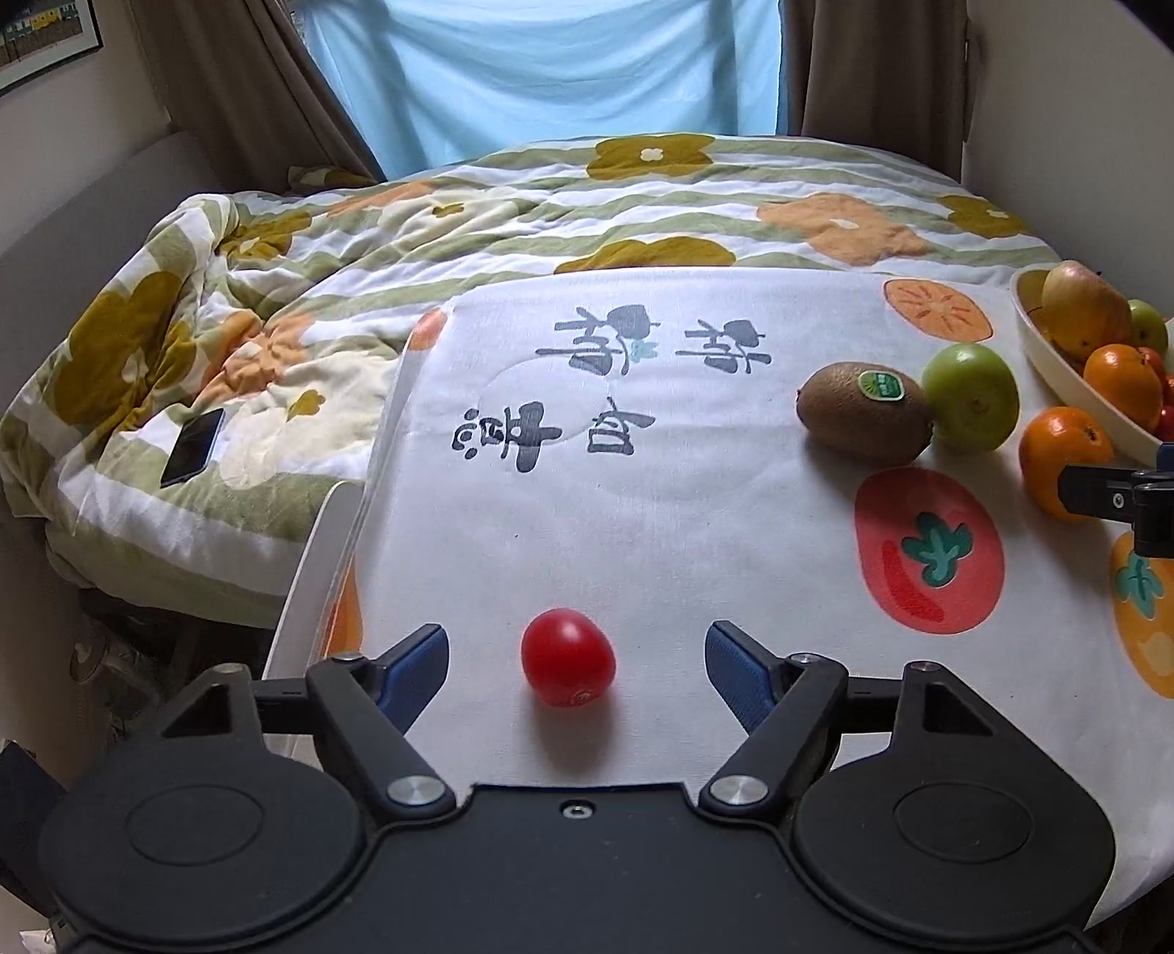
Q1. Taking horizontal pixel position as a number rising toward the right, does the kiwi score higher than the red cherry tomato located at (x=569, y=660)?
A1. yes

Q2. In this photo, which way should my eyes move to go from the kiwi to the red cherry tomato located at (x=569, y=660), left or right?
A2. left

